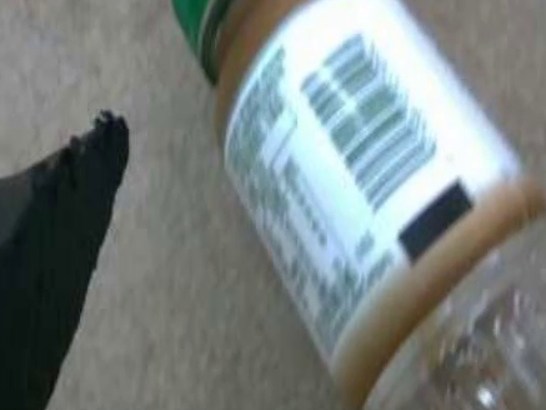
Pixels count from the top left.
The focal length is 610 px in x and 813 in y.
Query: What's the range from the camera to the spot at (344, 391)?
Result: 12.2 cm.
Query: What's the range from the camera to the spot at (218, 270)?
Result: 16.0 cm.
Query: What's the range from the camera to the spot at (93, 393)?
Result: 15.6 cm.
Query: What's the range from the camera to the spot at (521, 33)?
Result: 16.6 cm.
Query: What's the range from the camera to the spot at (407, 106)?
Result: 11.4 cm.
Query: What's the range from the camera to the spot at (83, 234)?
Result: 10.8 cm.
